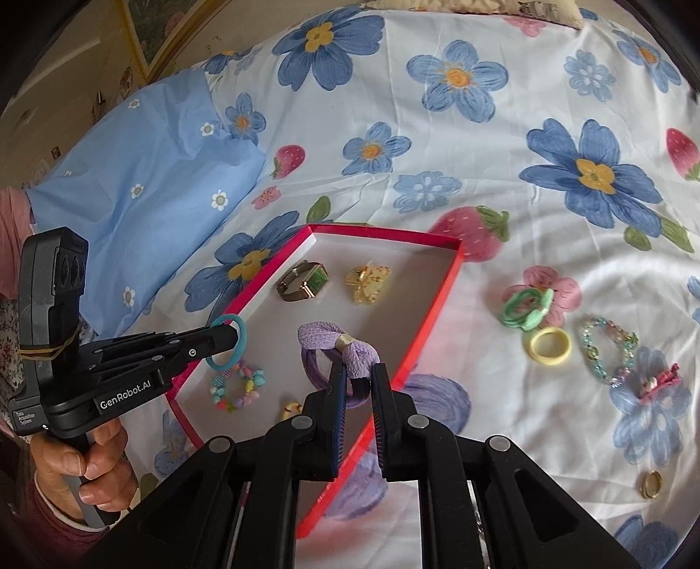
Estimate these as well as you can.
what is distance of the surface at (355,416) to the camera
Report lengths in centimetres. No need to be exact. about 19 cm
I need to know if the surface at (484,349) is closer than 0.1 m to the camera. no
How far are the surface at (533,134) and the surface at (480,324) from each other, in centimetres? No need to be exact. about 39 cm
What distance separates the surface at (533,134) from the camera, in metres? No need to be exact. about 0.33 m
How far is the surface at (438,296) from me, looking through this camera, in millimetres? about 203 mm
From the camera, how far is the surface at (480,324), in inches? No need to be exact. about 9 in
